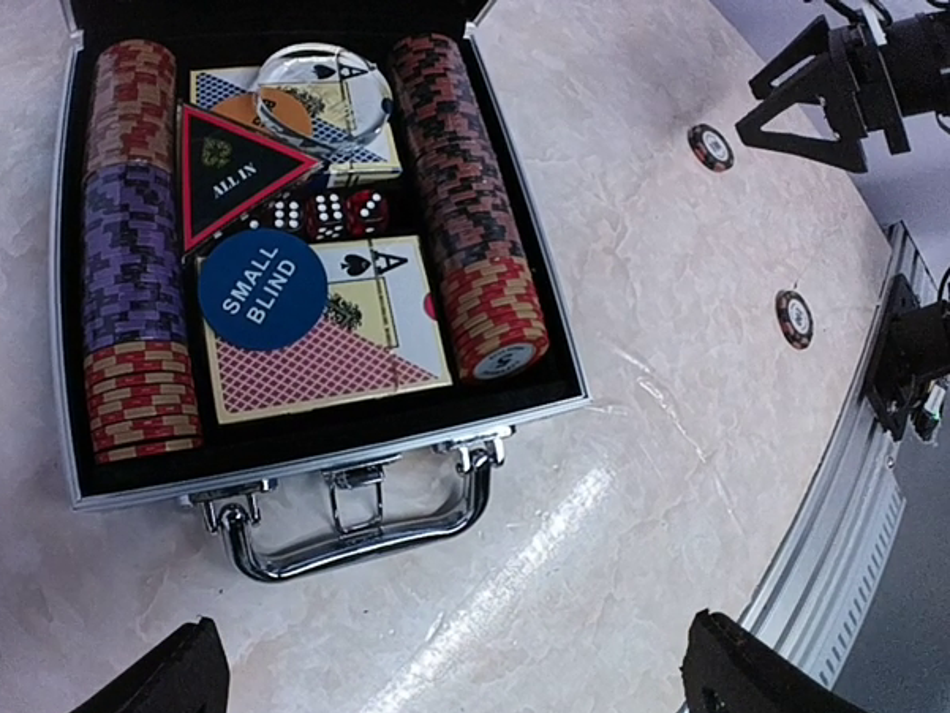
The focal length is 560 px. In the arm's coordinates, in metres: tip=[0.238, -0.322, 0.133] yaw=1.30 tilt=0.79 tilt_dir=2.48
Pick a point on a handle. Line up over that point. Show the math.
Handle: pixel (354, 544)
Going straight down, the gripper lands at: (337, 588)
Gap right in the image ≈ 0.005 m
Gap up in the image ≈ 0.018 m
Image right, in the arm's axes = (cos(yaw), sin(yaw)) = (cos(1.30), sin(1.30)) = (0.267, 0.964)
Image up, in the arm's axes = (-sin(yaw), cos(yaw)) = (-0.964, 0.267)
Move = gap right × image right + gap up × image up = 0.005 × (0.267, 0.964) + 0.018 × (-0.964, 0.267) = (-0.016, 0.010) m
Target = tip + move = (0.238, -0.322) + (-0.016, 0.010) = (0.222, -0.312) m
Length of the move = √((-0.016)² + 0.010²) = 0.019 m
Lined up to begin with (within 0.02 m)? 0.019 < 0.02, so yes
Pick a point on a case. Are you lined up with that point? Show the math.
Case: pixel (346, 443)
Going straight down, the gripper lands at: (337, 588)
Gap right in the image ≈ -0.002 m
Gap up in the image ≈ 0.055 m
Image right, in the arm's axes = (cos(yaw), sin(yaw)) = (cos(1.30), sin(1.30)) = (0.267, 0.964)
Image up, in the arm's axes = (-sin(yaw), cos(yaw)) = (-0.964, 0.267)
Move = gap right × image right + gap up × image up = -0.002 × (0.267, 0.964) + 0.055 × (-0.964, 0.267) = (-0.054, 0.013) m
Target = tip + move = (0.238, -0.322) + (-0.054, 0.013) = (0.184, -0.309) m
Length of the move = √((-0.054)² + 0.013²) = 0.056 m
Lined up (within 0.02 m)? 0.056 ≥ 0.02, so no
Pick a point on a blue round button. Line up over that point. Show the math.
Blue round button: pixel (263, 280)
Going straight down, the gripper lands at: (337, 588)
Gap right in the image ≈ -0.035 m
Gap up in the image ≈ 0.113 m
Image right, in the arm's axes = (cos(yaw), sin(yaw)) = (cos(1.30), sin(1.30)) = (0.267, 0.964)
Image up, in the arm's axes = (-sin(yaw), cos(yaw)) = (-0.964, 0.267)
Move = gap right × image right + gap up × image up = -0.035 × (0.267, 0.964) + 0.113 × (-0.964, 0.267) = (-0.118, -0.004) m
Target = tip + move = (0.238, -0.322) + (-0.118, -0.004) = (0.120, -0.326) m
Length of the move = √((-0.118)² + (-0.004)²) = 0.118 m
Lined up to begin with (within 0.02 m)? 0.118 ≥ 0.02, so no
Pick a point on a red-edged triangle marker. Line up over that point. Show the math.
Red-edged triangle marker: pixel (234, 166)
Going straight down, the gripper lands at: (337, 588)
Gap right in the image ≈ -0.053 m
Gap up in the image ≈ 0.154 m
Image right, in the arm's axes = (cos(yaw), sin(yaw)) = (cos(1.30), sin(1.30)) = (0.267, 0.964)
Image up, in the arm's axes = (-sin(yaw), cos(yaw)) = (-0.964, 0.267)
Move = gap right × image right + gap up × image up = -0.053 × (0.267, 0.964) + 0.154 × (-0.964, 0.267) = (-0.163, -0.010) m
Target = tip + move = (0.238, -0.322) + (-0.163, -0.010) = (0.075, -0.332) m
Length of the move = √((-0.163)² + (-0.010)²) = 0.163 m
Lined up to begin with (within 0.02 m)? 0.163 ≥ 0.02, so no
